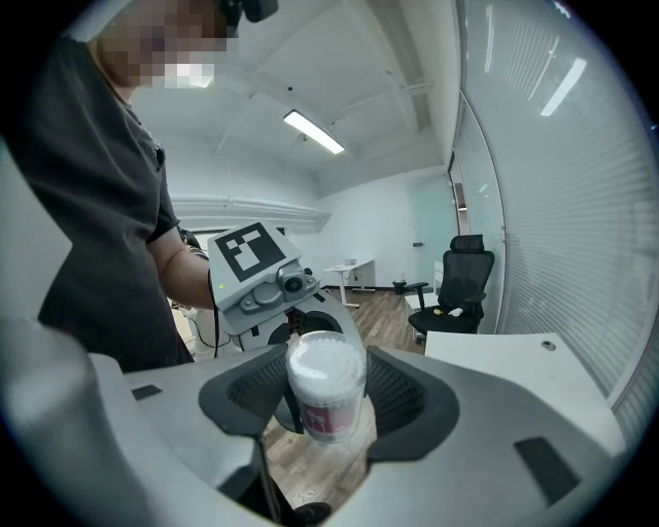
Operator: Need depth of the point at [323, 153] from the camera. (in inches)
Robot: around 117.9 in
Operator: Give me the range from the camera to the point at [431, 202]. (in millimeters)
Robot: around 2475 mm
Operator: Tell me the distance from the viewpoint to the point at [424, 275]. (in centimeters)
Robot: around 281.1 cm
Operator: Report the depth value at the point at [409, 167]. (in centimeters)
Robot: around 255.4 cm
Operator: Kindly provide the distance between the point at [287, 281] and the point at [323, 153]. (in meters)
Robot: around 3.849 m
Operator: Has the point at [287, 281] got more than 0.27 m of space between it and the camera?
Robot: no
